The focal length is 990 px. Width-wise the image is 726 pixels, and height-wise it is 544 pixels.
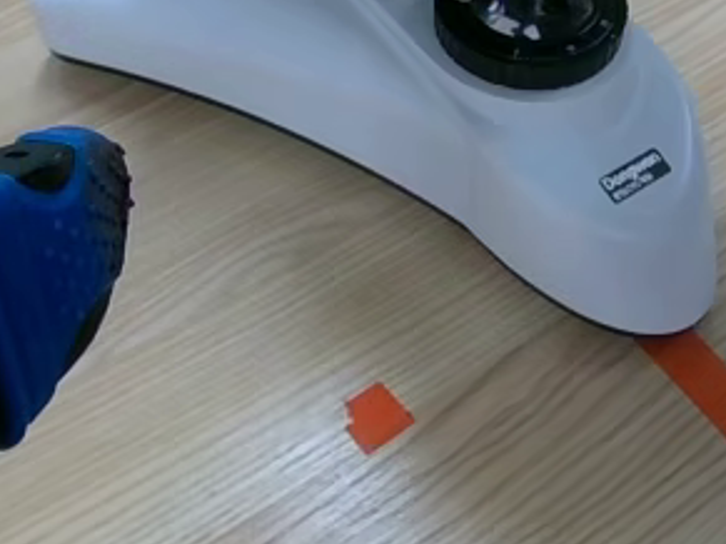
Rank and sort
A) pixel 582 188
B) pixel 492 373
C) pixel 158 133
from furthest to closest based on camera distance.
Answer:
pixel 158 133 > pixel 492 373 > pixel 582 188

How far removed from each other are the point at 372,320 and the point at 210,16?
12.9cm

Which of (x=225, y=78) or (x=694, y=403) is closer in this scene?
(x=694, y=403)

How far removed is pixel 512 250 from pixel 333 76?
3.48 inches

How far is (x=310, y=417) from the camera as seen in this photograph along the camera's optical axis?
333 millimetres

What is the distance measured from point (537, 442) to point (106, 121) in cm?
21.8

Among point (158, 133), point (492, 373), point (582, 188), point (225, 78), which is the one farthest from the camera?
point (158, 133)

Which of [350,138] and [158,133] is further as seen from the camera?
[158,133]

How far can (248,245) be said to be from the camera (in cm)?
37.1

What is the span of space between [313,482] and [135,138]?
16.5cm

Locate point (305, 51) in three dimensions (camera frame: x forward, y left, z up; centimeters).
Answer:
(35.0, 2.0, 8.0)

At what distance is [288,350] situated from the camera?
1.136 ft

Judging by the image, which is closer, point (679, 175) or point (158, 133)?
point (679, 175)

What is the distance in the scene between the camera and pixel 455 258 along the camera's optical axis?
14.34 inches

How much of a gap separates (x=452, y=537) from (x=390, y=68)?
0.507 feet

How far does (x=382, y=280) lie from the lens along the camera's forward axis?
0.360m

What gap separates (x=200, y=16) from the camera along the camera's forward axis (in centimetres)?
36.7

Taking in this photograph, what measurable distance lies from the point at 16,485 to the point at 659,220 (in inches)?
8.73

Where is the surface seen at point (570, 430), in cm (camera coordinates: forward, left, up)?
(32.5, -6.8, -5.2)

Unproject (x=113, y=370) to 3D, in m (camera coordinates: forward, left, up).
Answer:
(0.345, 0.085, -0.033)

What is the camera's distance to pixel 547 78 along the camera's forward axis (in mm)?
307

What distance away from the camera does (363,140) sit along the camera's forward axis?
355mm

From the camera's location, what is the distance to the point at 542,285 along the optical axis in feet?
1.078
